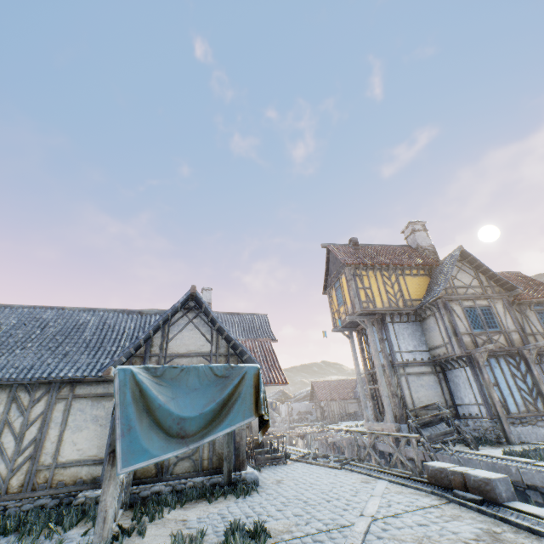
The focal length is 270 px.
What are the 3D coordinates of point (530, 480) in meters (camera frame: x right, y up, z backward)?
(7.49, -6.04, -7.87)

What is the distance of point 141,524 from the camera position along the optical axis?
5684 millimetres

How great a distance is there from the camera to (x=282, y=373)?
51.4 ft

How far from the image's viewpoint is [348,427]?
28.8 metres

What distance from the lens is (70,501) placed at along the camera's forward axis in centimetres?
736

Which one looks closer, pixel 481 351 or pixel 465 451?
pixel 465 451

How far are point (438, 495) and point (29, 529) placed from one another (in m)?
9.12

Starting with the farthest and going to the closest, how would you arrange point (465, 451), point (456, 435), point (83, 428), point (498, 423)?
point (498, 423) > point (456, 435) > point (465, 451) > point (83, 428)

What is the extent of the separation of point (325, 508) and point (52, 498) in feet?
23.8

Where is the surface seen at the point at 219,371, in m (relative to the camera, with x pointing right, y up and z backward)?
(-1.26, -2.38, -6.55)

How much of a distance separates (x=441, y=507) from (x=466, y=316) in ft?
38.4

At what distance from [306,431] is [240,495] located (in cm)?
1849

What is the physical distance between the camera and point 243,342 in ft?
57.6

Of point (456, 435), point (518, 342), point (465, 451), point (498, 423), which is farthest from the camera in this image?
point (518, 342)

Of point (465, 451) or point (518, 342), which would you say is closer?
point (465, 451)

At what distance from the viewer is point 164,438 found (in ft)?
17.9

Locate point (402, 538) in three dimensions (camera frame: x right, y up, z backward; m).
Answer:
(2.19, -4.47, -4.57)

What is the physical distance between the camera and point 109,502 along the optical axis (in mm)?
5012

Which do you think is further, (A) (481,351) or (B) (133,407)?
(A) (481,351)

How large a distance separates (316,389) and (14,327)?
134 feet

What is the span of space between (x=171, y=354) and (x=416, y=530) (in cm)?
807

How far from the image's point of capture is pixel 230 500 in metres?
7.24

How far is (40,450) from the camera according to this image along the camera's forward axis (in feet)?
25.3
